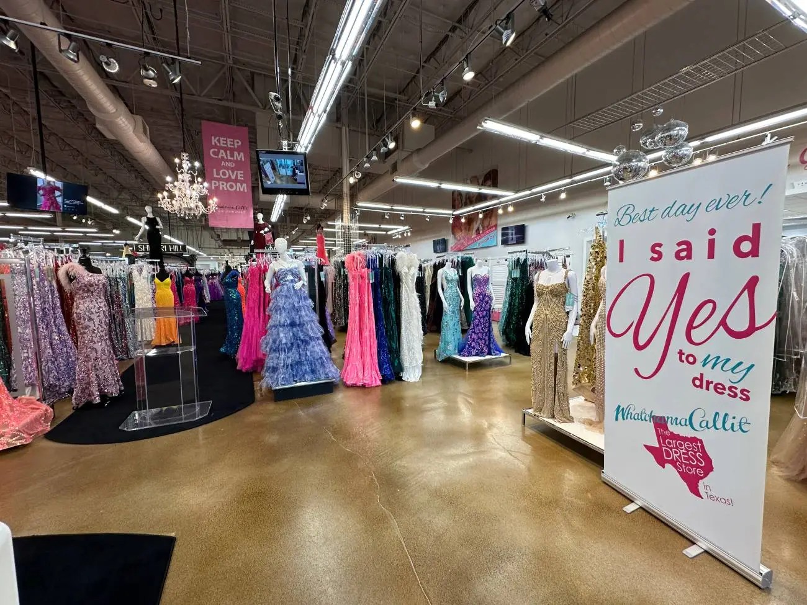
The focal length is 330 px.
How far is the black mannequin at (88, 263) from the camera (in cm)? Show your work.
Opposite edges: (81, 247), (98, 274)
Actual span: about 39.6 cm
Span in pixels = sqrt((98 - 81)^2 + (274 - 247)^2) = 32 px
Depth = focal length * actual span / span in pixels = 330 * 39.6 / 32 = 408.4 cm
